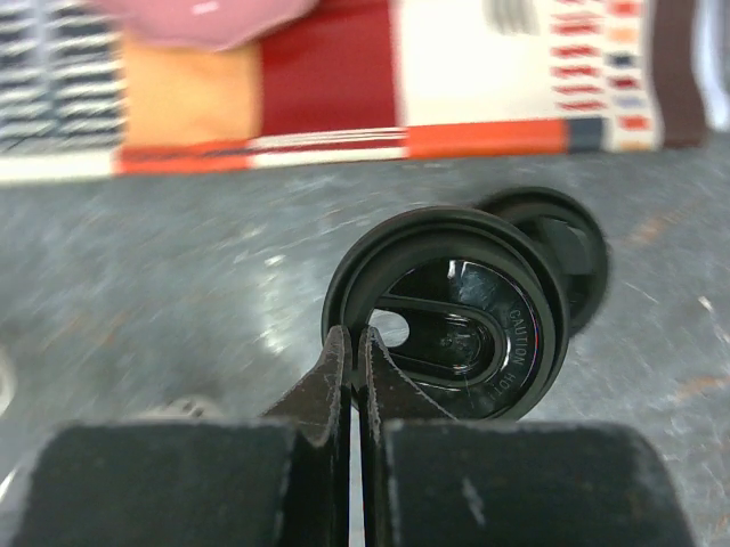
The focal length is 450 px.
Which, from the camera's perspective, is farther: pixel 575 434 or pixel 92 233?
pixel 92 233

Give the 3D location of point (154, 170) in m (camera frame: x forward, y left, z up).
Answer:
(0.284, 0.133, 0.067)

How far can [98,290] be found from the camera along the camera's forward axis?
309 millimetres

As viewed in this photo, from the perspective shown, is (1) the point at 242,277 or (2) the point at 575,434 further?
(1) the point at 242,277

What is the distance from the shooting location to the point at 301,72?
0.28 meters

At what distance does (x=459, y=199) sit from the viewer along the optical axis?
278mm

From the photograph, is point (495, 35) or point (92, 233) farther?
point (92, 233)

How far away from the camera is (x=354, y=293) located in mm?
158

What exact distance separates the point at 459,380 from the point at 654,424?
0.19 m

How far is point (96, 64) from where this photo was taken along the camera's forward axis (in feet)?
0.96

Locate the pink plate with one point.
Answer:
(207, 13)

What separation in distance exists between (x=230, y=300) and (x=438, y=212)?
187mm

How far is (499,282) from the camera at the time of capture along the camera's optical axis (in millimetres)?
157

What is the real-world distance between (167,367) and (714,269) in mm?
356

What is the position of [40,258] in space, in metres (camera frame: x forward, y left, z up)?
(0.312, 0.228, 0.012)

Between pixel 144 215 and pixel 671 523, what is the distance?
325 millimetres

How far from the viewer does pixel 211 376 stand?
11.98 inches

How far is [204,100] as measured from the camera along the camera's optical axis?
0.938 ft
